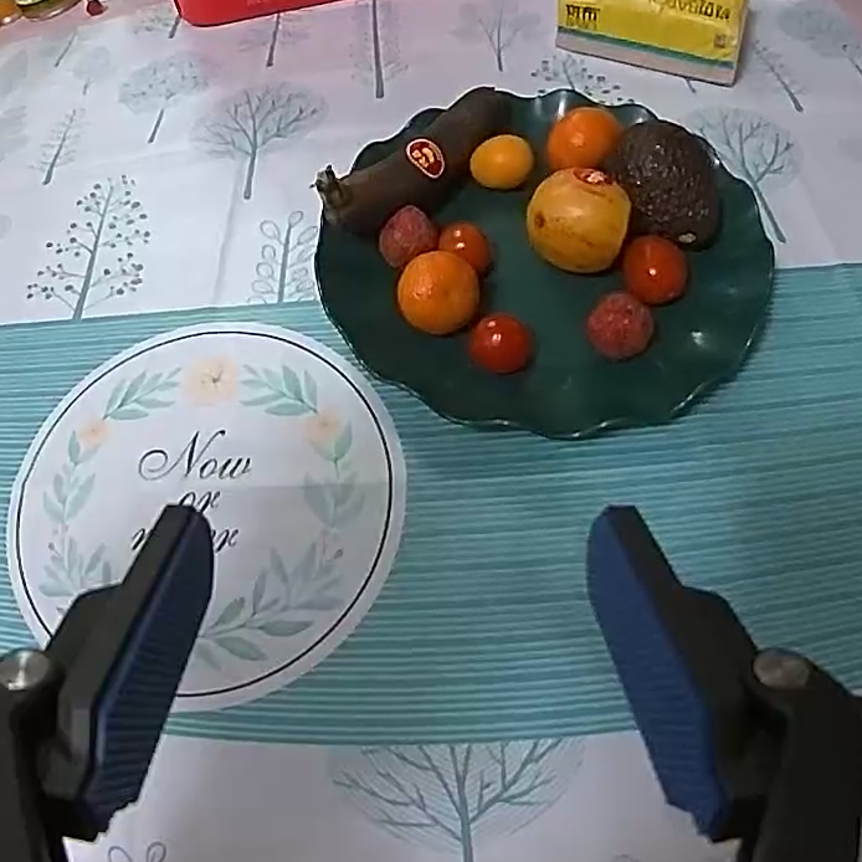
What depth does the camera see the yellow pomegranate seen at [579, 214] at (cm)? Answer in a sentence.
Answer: The camera is 35.2cm from the yellow pomegranate seen at [579, 214].
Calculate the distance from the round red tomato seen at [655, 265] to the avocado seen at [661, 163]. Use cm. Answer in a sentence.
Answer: My estimate is 5.4cm.
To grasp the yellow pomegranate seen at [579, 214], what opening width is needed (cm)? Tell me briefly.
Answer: About 4.9cm across.
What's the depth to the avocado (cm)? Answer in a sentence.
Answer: It's 36.5cm away.
